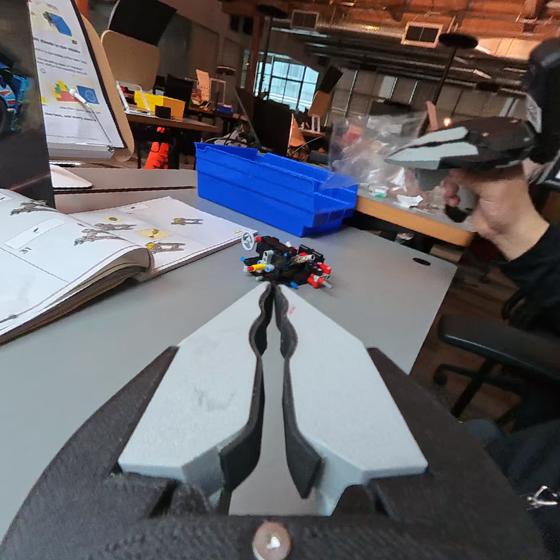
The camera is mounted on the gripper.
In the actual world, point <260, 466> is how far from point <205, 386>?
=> About 5.2in
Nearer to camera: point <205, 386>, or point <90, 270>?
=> Point <205, 386>
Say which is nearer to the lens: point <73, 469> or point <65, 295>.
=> Point <73, 469>
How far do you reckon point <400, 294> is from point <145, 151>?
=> About 131.5in
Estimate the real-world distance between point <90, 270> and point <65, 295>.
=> About 1.2in
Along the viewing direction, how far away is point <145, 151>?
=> About 126.8in
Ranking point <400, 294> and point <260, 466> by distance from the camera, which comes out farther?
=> Point <400, 294>
